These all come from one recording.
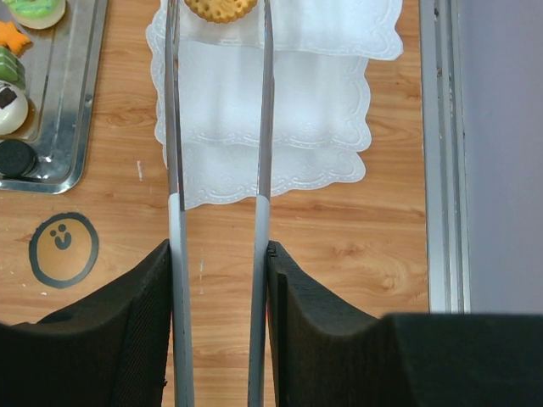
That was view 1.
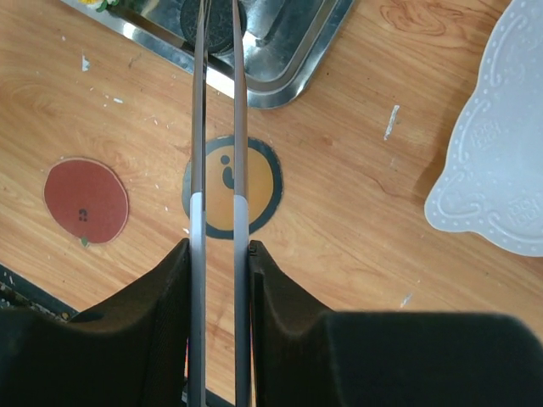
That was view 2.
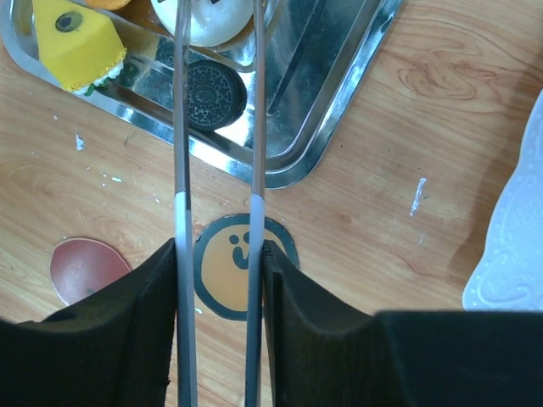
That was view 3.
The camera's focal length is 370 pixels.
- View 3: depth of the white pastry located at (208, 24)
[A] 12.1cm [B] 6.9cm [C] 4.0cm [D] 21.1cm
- D
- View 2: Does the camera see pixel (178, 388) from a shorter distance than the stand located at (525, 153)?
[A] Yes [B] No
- A
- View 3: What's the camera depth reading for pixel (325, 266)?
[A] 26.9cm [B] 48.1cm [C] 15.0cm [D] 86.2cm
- A
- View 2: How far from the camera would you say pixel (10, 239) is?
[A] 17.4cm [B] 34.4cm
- B
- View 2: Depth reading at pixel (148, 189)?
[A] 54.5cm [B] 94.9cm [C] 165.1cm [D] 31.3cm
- D
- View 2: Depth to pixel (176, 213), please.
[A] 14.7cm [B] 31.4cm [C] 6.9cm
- B
